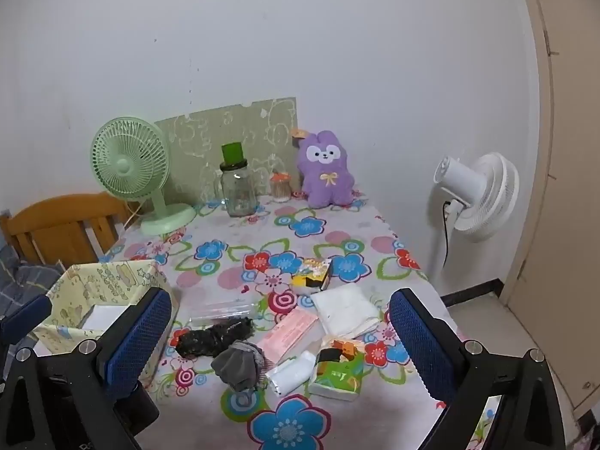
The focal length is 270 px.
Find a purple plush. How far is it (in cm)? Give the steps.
Position in the image: (328, 181)
Endpoints: (302, 174), (346, 165)
Apparent size = √((346 - 302)² + (174 - 165)²) = 45 px
Real size ≈ 12.0 cm
Depth = focal length · real size / apparent size = 270 · 12.0 / 45 = 72.0 cm
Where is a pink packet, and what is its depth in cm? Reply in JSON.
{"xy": [289, 330], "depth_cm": 32.6}
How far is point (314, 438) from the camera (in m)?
0.192
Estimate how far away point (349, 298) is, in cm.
34.1
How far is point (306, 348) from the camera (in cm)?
29.7
